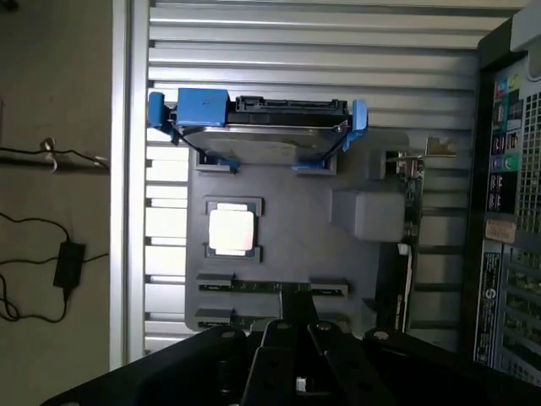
Is the surface at (40, 233) nearer to the camera than the surface at (268, 35), or the other way round? The surface at (268, 35)
Give me the depth of the surface at (381, 186). 32.2 cm
Let me know the depth of the surface at (450, 348). 34.2 cm
How much distance separates the camera from the surface at (404, 148)? 32.8 cm
I wonder if the surface at (294, 143) is further away from the camera than the surface at (89, 165). Yes or no? No
what's the real distance the surface at (268, 35) to the surface at (294, 143) 18.0 cm
